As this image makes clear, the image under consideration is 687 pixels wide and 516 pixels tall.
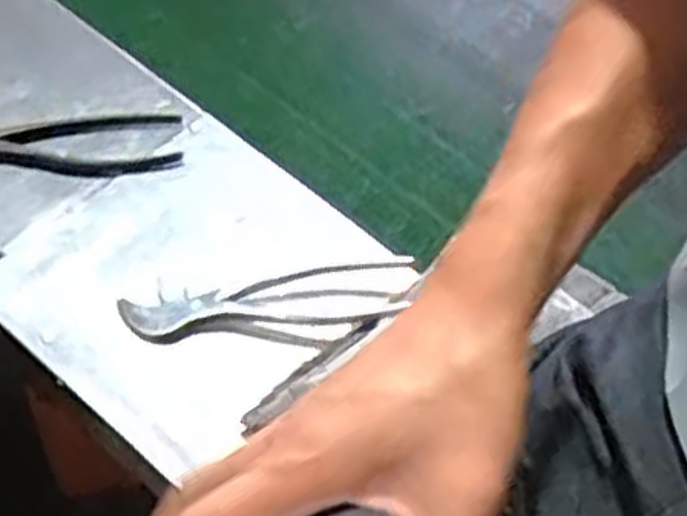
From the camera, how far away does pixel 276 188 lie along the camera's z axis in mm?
744

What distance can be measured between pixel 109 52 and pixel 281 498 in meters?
0.557

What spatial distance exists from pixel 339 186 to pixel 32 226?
0.224 metres

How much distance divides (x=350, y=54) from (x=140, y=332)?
339 mm

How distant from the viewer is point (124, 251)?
2.359 ft

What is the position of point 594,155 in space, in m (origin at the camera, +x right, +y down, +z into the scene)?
(0.099, -0.040, 0.399)

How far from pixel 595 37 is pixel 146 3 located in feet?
1.920

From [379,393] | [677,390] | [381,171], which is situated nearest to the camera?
[379,393]

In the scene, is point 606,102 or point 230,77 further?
point 230,77

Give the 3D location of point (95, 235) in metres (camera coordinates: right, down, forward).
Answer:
(-0.173, -0.016, 0.728)

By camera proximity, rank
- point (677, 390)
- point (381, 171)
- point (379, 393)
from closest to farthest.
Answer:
point (379, 393)
point (677, 390)
point (381, 171)

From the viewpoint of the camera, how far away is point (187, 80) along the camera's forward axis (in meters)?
0.850

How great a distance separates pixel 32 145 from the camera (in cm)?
76.8

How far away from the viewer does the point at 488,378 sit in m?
0.364

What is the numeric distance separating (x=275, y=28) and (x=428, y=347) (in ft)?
1.940

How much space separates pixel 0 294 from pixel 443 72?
16.22 inches

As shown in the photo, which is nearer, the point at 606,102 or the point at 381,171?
the point at 606,102

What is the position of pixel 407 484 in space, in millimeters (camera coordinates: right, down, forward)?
(22, 78, 354)

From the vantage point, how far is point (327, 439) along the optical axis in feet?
1.189

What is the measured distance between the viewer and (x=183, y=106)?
795mm

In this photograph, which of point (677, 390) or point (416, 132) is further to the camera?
point (416, 132)

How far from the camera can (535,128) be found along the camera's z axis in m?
0.408

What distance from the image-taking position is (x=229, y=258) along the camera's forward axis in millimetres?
712
